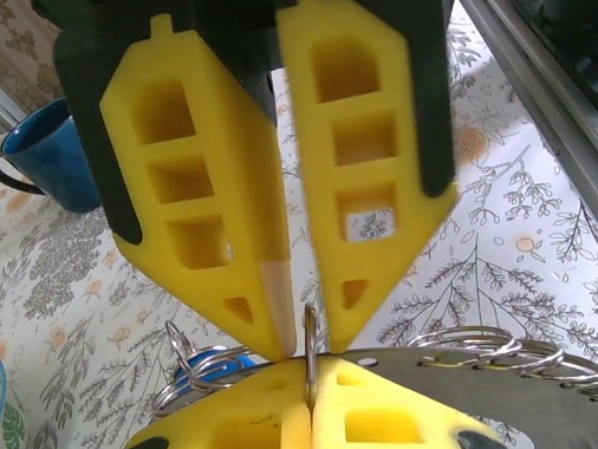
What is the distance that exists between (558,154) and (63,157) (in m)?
0.397

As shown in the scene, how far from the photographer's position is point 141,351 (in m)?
0.310

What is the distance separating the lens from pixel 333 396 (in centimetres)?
7.5

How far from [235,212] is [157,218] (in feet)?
0.047

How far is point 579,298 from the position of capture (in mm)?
219

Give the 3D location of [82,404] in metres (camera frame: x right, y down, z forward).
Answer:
(-0.140, 0.117, 0.300)

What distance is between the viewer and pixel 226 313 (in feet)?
0.284

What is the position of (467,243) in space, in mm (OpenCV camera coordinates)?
(97, 11, 264)

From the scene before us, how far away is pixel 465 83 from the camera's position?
36.0cm

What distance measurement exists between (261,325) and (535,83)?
0.327 meters

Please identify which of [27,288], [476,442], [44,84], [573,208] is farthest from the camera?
[44,84]

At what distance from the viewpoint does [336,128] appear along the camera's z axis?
76 millimetres

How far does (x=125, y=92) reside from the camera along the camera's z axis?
0.255 feet

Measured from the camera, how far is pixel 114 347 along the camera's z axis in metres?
0.322

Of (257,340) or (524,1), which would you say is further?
(524,1)

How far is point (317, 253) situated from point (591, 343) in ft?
0.605

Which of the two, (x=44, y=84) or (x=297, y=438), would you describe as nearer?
(x=297, y=438)

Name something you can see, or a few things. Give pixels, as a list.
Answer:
- flat grey metal keyring [489,404]
- blue key [214,366]
